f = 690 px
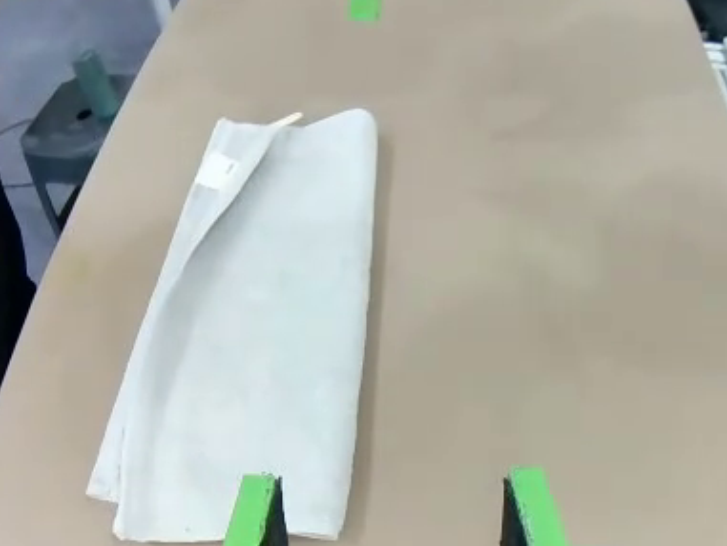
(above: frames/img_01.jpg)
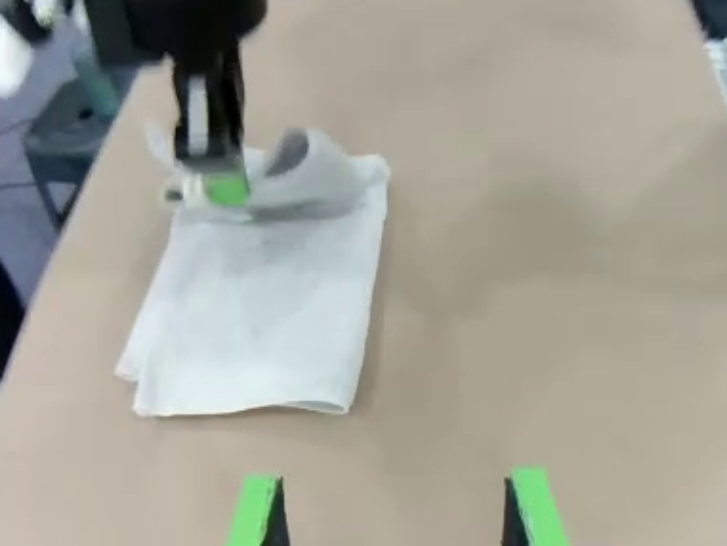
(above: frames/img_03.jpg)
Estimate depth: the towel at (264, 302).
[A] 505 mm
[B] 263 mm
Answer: A
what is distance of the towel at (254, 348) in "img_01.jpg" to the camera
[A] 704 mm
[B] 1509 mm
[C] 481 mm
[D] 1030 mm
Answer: C
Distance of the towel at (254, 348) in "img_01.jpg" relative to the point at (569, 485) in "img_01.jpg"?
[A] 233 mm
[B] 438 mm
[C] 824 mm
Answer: A
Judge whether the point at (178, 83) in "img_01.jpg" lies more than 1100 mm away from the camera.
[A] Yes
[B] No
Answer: B
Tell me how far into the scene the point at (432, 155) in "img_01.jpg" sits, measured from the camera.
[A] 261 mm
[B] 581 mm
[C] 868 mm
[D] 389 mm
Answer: B
